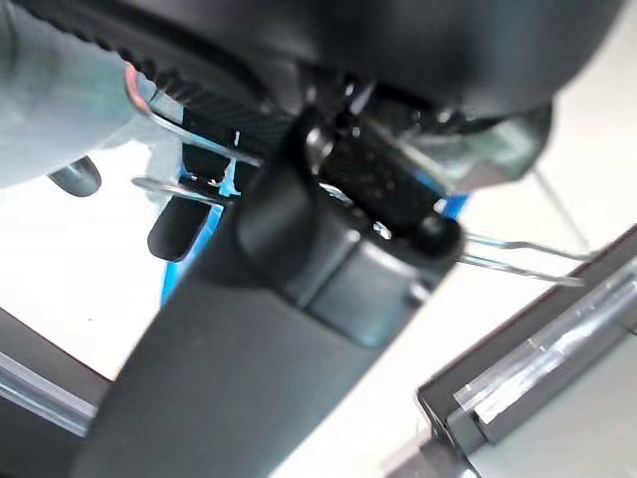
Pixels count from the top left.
Give the depth of the spot at pixel (x=478, y=395) relative to the camera. Report lengths in cm. Roughly is fine. Number only.

96

Camera distance of the spot at pixel (x=103, y=179), in cm? Roughly is fine. Number only.

49

Where along the depth axis is the spot at pixel (x=543, y=355), counting from the camera, in cm? Roughly is fine. Number only.

96

Compute the depth of the spot at pixel (x=496, y=259) in camera coordinates. Report lengths in cm. Roughly is fine. Number only.

94

From the camera's point of view, how much farther is the spot at pixel (x=526, y=187) than the spot at pixel (x=166, y=145), in cm? Roughly is fine. Number only.

36

